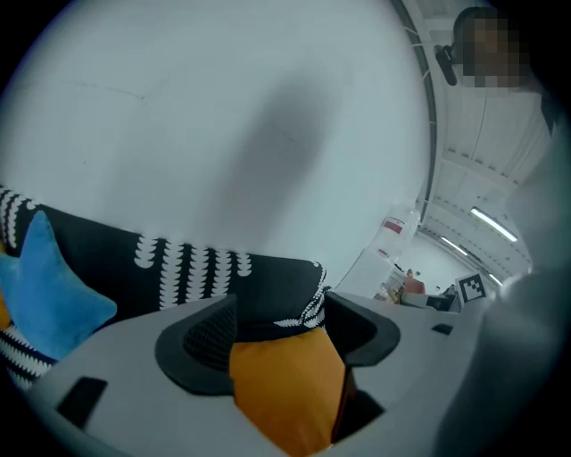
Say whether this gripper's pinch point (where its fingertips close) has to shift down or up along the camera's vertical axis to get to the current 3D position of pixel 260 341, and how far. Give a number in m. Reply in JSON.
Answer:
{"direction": "down", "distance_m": 0.285}

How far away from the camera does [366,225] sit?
0.80 metres

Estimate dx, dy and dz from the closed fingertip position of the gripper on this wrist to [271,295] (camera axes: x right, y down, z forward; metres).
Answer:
(-0.041, 0.186, 0.346)

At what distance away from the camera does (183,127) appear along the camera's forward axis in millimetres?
190

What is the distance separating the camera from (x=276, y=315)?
49.3cm

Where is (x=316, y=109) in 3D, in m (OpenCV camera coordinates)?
(0.101, -0.344, 0.303)

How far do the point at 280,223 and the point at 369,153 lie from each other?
1.758 feet

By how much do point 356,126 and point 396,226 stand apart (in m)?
0.84

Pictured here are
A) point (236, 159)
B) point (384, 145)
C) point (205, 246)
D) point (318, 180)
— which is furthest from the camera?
point (384, 145)

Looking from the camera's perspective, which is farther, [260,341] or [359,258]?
[359,258]

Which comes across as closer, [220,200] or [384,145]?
[220,200]

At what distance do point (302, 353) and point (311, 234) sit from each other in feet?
1.39

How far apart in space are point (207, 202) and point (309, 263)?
0.48 metres

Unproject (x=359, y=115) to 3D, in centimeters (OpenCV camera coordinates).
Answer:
(30.4, -44.0, 38.2)

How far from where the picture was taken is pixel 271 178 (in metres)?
0.35

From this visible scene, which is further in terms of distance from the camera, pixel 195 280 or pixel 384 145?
pixel 384 145

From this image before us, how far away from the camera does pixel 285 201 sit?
0.40 m

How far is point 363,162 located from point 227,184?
57.4 cm

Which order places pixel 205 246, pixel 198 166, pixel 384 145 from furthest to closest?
pixel 384 145 → pixel 205 246 → pixel 198 166

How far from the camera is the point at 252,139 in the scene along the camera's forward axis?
10.72 inches

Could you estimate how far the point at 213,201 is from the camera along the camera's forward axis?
294mm

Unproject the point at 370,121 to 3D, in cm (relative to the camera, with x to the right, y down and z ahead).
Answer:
(38.5, -46.3, 42.3)

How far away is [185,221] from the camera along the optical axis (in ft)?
0.91

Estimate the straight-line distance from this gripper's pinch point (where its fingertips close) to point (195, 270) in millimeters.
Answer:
285

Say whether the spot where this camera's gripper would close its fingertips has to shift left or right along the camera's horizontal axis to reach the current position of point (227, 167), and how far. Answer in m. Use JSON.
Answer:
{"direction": "left", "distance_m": 0.129}

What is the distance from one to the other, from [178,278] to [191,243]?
0.09 meters

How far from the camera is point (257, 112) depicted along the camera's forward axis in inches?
9.71
